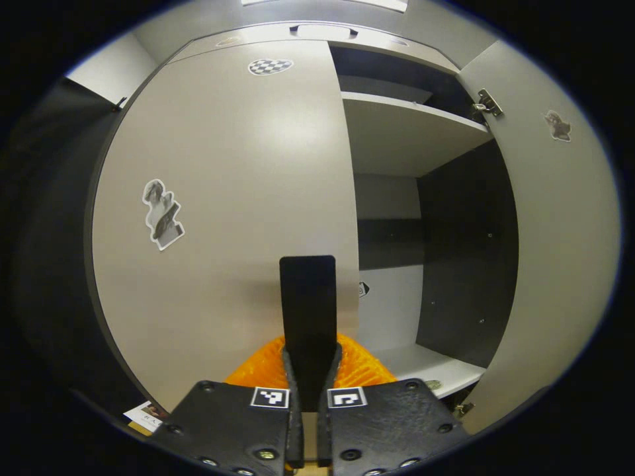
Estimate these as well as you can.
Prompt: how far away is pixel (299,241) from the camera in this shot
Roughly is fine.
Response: ~14 cm

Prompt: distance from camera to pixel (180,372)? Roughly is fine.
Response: ~13 cm

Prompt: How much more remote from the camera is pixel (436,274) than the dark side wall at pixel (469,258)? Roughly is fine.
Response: ~10 cm

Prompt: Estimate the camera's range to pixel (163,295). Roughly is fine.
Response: ~13 cm

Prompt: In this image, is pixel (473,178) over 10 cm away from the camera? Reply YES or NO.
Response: YES

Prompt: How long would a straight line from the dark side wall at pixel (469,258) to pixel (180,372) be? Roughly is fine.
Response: ~43 cm

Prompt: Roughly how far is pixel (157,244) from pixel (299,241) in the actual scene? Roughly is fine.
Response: ~11 cm

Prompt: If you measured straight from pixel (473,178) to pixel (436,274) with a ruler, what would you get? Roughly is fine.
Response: ~23 cm

